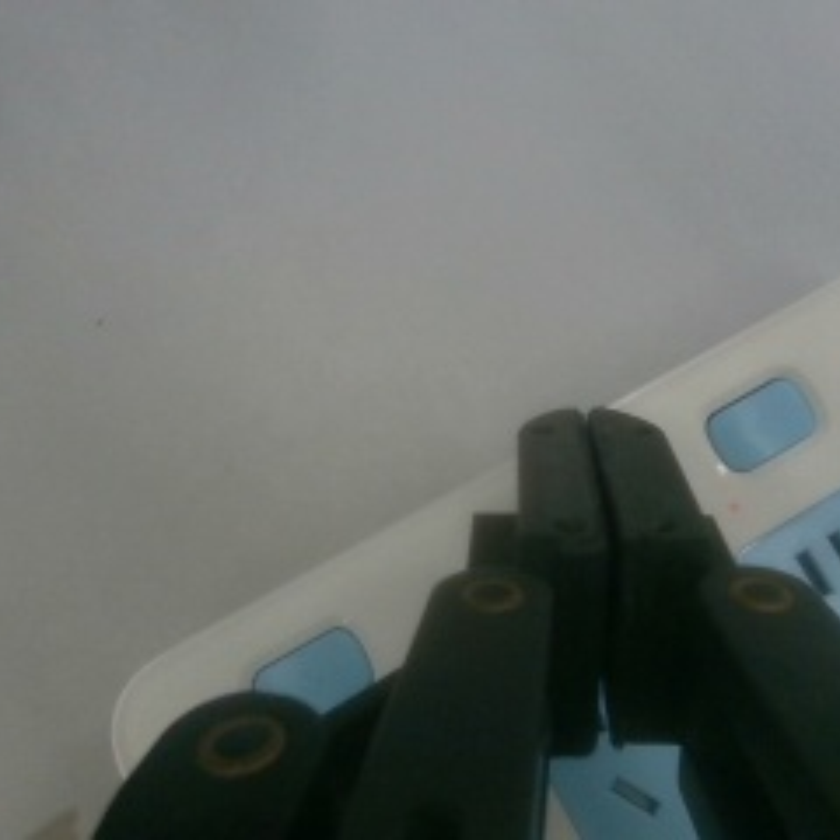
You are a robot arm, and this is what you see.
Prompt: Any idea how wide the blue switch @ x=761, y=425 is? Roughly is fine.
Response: 0.01 metres or so.

